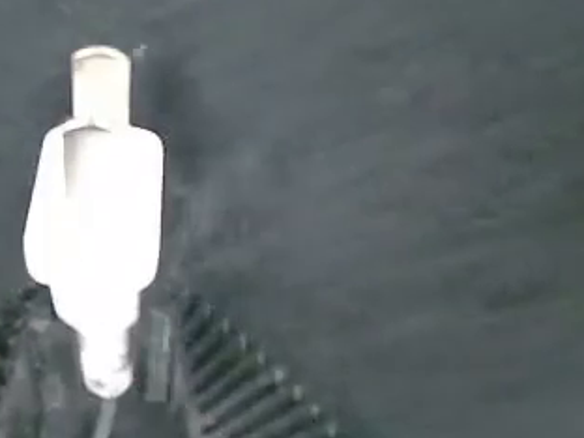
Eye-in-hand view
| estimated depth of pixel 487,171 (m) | 0.13 |
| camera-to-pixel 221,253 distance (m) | 0.13 |
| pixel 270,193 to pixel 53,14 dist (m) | 0.04 |
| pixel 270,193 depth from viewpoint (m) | 0.12 |
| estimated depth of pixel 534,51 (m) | 0.12 |
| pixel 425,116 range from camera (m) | 0.12 |
